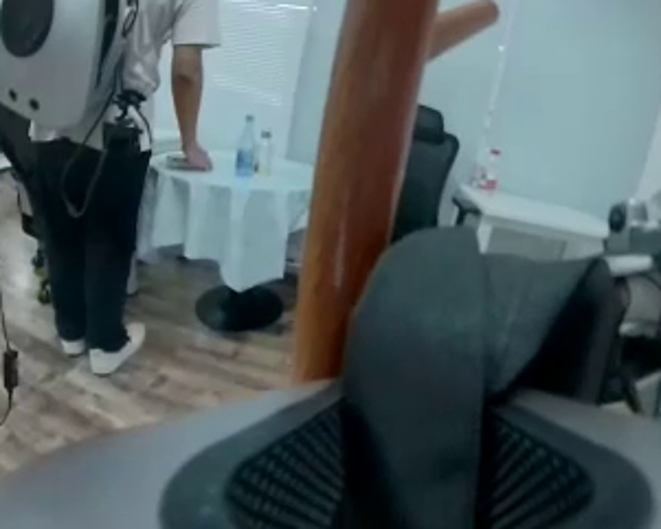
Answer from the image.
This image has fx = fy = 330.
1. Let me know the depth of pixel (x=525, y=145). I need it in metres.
1.63 metres
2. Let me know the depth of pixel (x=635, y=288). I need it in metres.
0.12 metres
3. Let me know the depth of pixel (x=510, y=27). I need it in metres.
1.37 metres
